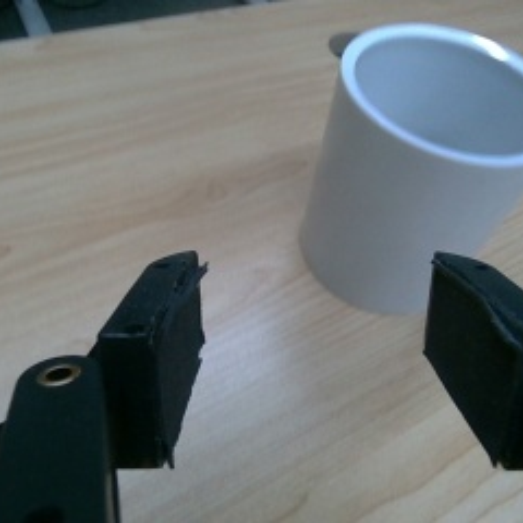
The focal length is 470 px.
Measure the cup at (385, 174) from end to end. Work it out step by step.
Physical span ≈ 12.2 cm
Endpoints: (309, 265), (496, 43)
Span in pixels = √((496 - 309)² + (265 - 43)²) = 290 px
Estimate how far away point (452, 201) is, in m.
0.16
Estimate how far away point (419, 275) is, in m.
0.20
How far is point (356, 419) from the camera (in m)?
0.19
